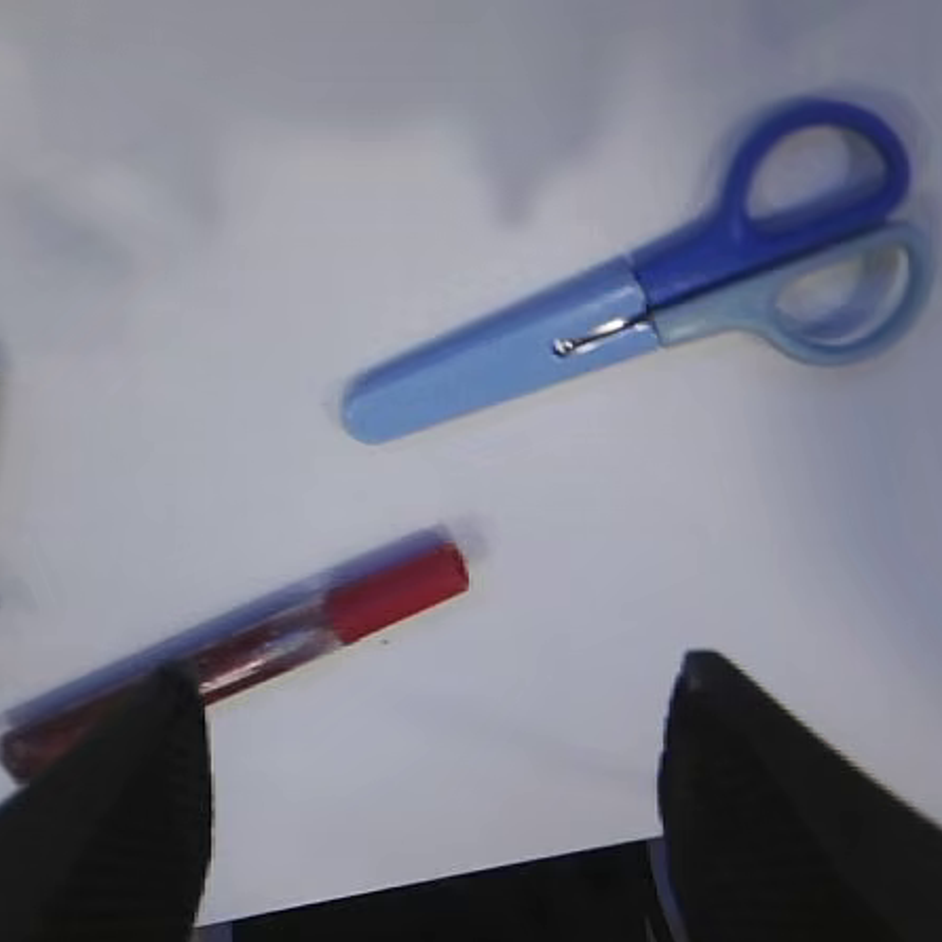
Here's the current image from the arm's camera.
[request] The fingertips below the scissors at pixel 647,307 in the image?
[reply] Yes.
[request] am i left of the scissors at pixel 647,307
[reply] Yes.
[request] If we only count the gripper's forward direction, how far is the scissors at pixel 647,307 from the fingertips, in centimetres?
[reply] 10.6cm.
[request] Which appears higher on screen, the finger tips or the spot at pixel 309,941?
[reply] The finger tips.
